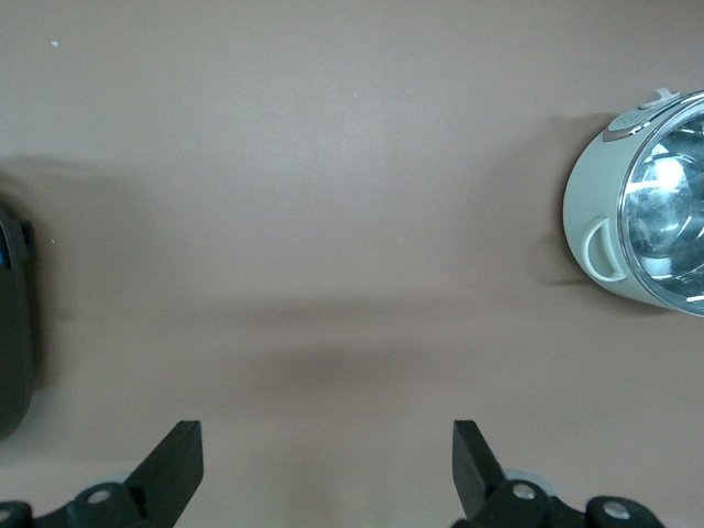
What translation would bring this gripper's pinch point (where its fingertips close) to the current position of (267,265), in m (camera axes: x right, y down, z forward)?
(-0.107, -0.066, 0.408)

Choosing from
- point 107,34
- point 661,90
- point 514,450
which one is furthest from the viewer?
point 514,450

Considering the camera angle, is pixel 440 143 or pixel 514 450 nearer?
pixel 440 143

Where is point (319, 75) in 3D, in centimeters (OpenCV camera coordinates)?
(-4.5, -24.5, 53.7)

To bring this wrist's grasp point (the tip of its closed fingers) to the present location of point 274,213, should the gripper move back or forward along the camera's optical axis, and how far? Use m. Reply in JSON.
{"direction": "forward", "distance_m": 0.398}

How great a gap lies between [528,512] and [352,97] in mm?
525

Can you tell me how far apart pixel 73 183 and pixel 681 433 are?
0.933 m

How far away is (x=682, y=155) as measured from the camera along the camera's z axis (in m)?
0.525

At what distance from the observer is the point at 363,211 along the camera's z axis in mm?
566

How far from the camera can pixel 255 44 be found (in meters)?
0.528

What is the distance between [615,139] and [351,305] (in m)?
0.375

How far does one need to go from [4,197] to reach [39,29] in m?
0.213

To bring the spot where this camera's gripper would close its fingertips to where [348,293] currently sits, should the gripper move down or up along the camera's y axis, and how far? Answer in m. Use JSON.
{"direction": "up", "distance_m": 0.029}

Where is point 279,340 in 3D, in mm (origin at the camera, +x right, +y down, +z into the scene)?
(-104, 99, 589)

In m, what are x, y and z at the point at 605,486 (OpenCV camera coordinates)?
(0.382, 0.333, 0.646)

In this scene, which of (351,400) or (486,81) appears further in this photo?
(351,400)

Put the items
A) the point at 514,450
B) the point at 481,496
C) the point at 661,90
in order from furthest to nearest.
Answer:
the point at 514,450 → the point at 661,90 → the point at 481,496

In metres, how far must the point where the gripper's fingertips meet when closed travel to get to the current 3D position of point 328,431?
0.482

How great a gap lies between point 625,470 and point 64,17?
989 mm

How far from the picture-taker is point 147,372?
58.9 centimetres

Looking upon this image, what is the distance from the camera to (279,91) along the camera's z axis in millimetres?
538

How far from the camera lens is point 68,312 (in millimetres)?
572

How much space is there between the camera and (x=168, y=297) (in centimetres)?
57.4

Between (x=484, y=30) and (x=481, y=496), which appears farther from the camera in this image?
(x=484, y=30)

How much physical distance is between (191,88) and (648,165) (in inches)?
22.89

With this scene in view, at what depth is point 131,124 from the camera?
0.538 metres

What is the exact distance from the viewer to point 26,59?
521mm
